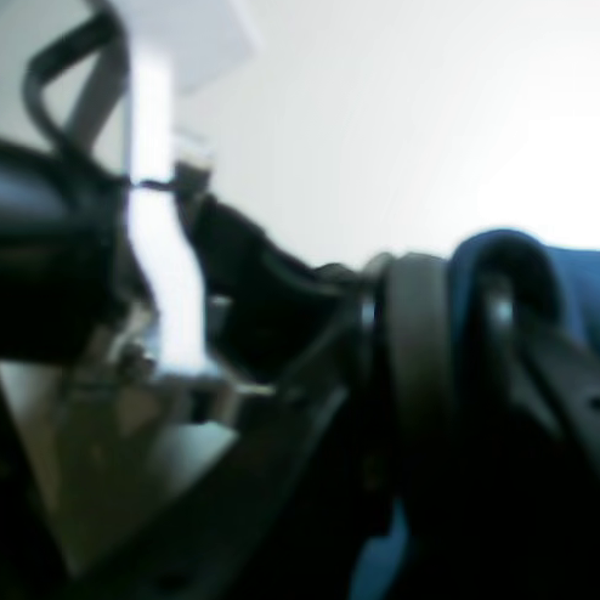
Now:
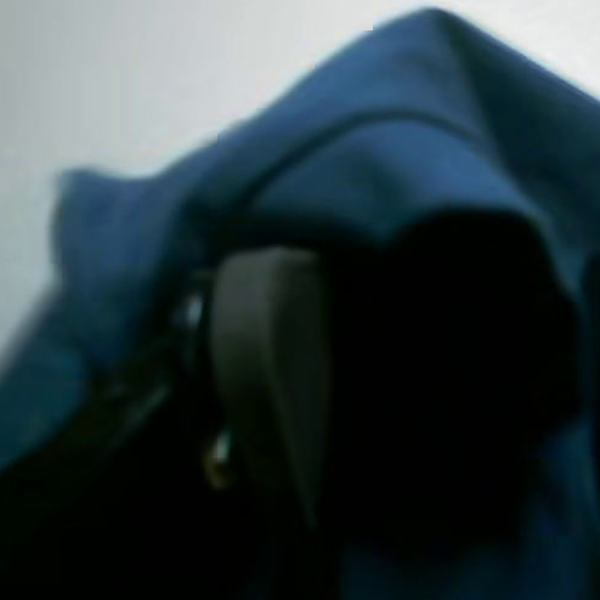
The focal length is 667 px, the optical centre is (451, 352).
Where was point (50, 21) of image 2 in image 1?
[327, 113]
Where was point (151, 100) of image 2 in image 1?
[407, 202]
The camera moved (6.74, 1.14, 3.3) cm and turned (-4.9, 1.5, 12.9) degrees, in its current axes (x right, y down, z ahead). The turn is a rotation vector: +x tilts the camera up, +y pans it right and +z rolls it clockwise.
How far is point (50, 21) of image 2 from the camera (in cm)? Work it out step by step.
Match in image 1: (327, 113)
Lens distortion: small
Corrected for the turn = (327, 113) rotated by (4.9, -1.5, -12.9) degrees = (246, 83)
Parallax in x = 246 - 50 = 196 px
Pixels from centre = 246 - 451 = -205 px
Depth = (focal length * move right - pixels from centre * move ahead) / parallax = (667 * 6.74 - (-205) * 3.3) / 196 = (4495.58 - (-676.5)) / 196 = 5172.08 / 196 = 26.4 cm
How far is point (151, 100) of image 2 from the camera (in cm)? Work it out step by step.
Match in image 1: (407, 202)
Lens distortion: small
Corrected for the turn = (407, 202) rotated by (4.9, -1.5, -12.9) degrees = (349, 157)
Parallax in x = 349 - 151 = 198 px
Pixels from centre = 349 - 451 = -102 px
Depth = (focal length * move right - pixels from centre * move ahead) / parallax = (667 * 6.74 - (-102) * 3.3) / 198 = (4495.58 - (-336.6)) / 198 = 4832.18 / 198 = 24.4 cm
